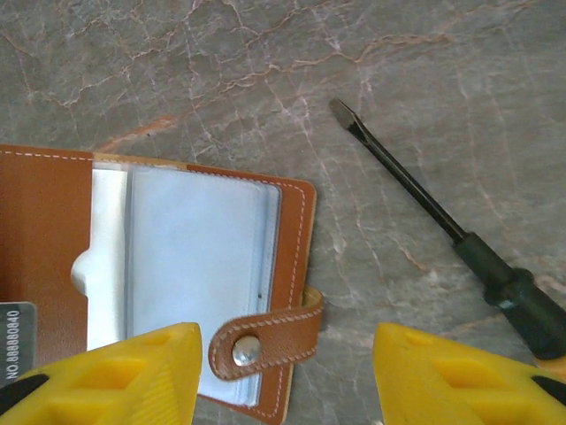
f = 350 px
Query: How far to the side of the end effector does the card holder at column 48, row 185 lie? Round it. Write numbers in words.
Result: Left ten centimetres.
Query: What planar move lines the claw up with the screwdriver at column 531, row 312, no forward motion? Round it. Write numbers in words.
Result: Right seven centimetres, then up zero centimetres.
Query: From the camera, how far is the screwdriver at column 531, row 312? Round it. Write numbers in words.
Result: Ten centimetres.
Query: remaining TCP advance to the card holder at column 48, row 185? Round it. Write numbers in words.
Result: Seven centimetres.
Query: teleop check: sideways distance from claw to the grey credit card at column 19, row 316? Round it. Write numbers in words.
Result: Left nine centimetres.
